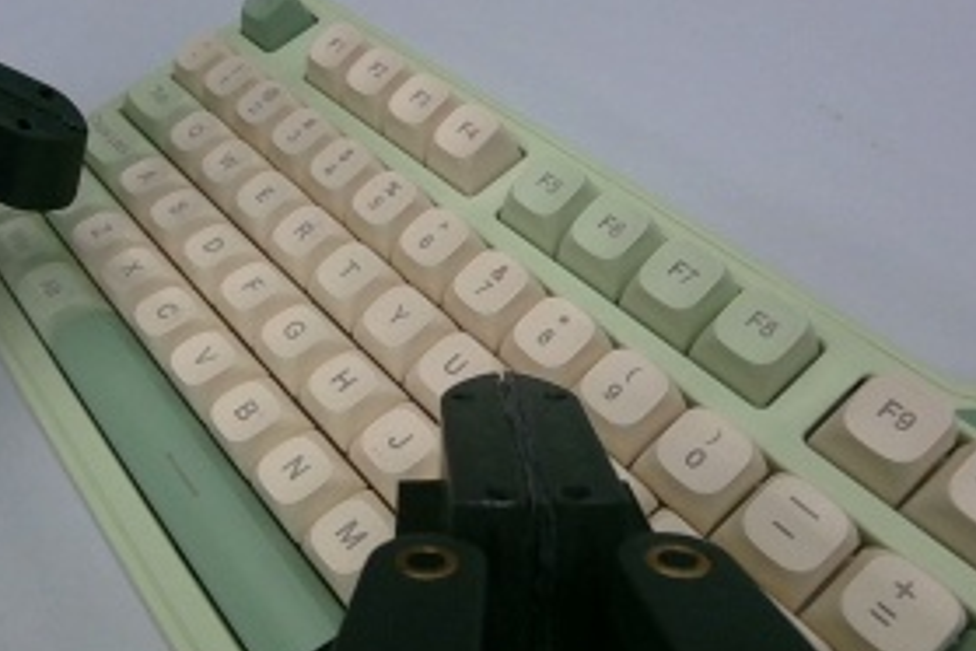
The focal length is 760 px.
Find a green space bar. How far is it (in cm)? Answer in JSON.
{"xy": [253, 572], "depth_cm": 14.3}
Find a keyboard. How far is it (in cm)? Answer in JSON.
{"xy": [337, 243], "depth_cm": 18.3}
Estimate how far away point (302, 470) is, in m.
0.152
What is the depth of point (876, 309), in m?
0.188
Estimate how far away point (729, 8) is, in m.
0.265
